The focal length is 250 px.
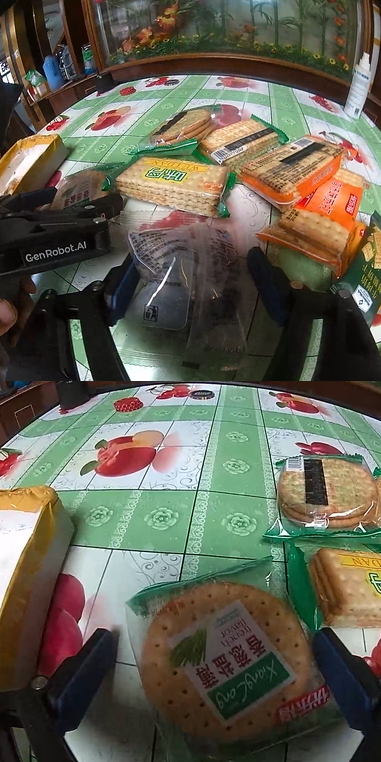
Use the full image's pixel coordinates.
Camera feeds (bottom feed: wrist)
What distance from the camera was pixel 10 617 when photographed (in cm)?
8.9

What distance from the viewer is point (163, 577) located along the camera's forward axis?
0.14m

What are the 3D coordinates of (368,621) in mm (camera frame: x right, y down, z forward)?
(89, 27, 99)

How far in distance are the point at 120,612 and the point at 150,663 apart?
0.134 feet

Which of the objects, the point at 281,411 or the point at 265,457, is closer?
the point at 265,457

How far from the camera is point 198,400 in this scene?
289mm

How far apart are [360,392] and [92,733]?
51.78 inches

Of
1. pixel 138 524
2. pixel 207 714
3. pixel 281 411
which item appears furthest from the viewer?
pixel 281 411

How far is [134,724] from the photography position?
0.10 m

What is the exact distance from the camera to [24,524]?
149 mm

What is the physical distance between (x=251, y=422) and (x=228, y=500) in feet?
0.50

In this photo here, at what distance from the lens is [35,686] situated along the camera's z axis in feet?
0.22

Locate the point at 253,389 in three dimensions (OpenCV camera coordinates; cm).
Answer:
(9.5, -29.8, 31.2)

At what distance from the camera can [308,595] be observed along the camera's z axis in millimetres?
118

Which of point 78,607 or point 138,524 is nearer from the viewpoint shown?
point 78,607

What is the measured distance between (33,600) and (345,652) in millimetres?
147

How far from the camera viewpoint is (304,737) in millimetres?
86

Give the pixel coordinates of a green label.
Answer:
(226, 657)
